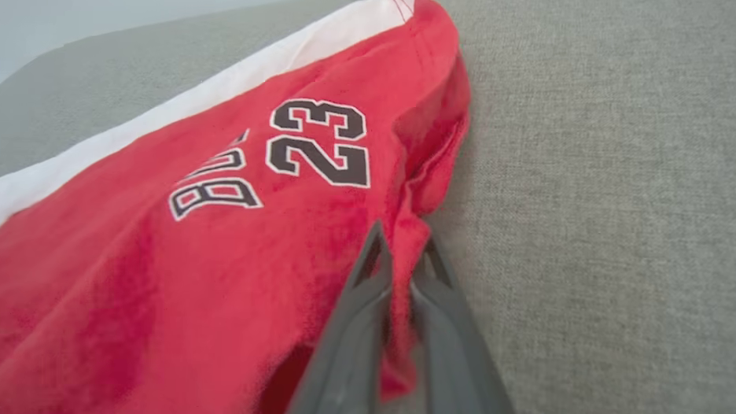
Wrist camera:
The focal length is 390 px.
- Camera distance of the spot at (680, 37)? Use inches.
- 5.0 in
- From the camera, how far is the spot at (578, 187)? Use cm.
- 10.6 cm
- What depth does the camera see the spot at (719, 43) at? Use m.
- 0.120 m
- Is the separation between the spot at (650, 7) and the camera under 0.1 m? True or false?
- False
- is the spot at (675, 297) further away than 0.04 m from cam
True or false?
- True
